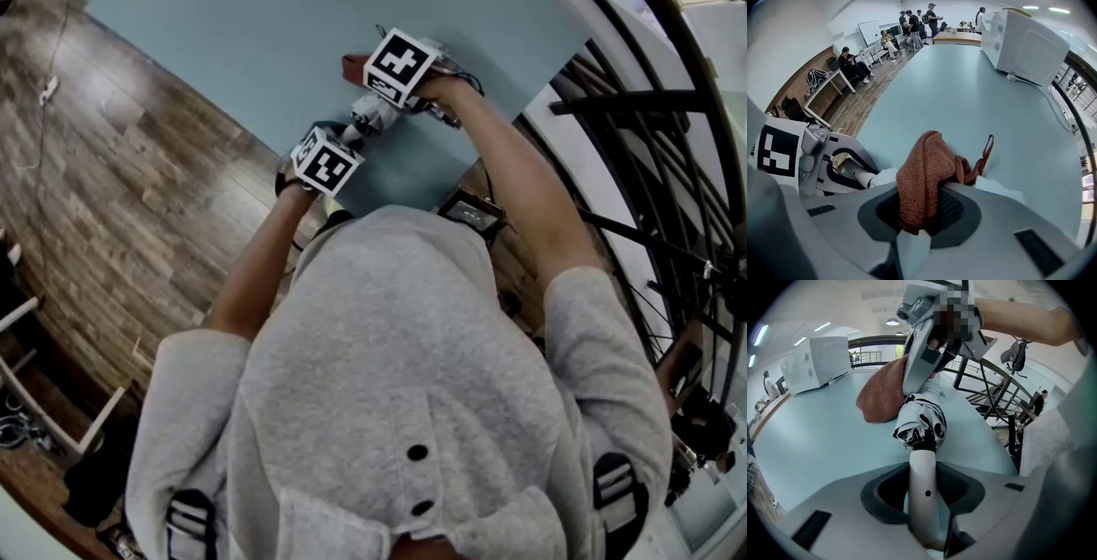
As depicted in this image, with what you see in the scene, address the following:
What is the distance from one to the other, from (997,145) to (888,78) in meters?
2.771

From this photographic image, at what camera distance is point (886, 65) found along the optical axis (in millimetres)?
2692

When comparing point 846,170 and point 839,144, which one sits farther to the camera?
point 846,170

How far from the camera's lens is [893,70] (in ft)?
7.677

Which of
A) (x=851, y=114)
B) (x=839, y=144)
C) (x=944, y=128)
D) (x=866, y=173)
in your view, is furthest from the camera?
(x=851, y=114)

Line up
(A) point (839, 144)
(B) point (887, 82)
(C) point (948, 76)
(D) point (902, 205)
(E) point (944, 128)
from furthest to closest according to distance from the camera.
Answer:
(B) point (887, 82), (C) point (948, 76), (E) point (944, 128), (A) point (839, 144), (D) point (902, 205)

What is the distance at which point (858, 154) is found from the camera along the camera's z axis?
14.1 cm

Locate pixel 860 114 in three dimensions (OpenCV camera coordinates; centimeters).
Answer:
(-126.8, -51.4, 166.0)

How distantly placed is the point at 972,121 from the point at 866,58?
4294 millimetres

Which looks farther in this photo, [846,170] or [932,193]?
[846,170]

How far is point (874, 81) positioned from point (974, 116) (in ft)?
9.810

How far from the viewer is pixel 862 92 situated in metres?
2.066

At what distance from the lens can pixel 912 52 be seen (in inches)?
115.03

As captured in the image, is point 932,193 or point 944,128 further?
point 944,128

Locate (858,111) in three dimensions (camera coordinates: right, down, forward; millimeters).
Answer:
(-1394, -609, 1726)

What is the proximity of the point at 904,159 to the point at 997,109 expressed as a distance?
0.266 m

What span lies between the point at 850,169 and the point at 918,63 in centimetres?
52.3

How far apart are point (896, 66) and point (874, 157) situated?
11.088 feet

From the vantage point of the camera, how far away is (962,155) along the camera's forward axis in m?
0.170

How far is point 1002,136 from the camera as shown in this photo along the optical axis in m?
0.169

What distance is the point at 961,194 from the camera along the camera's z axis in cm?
6.7

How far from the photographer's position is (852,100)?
1.996 m

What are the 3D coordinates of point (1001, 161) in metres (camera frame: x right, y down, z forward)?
(0.158, 0.045, 0.149)
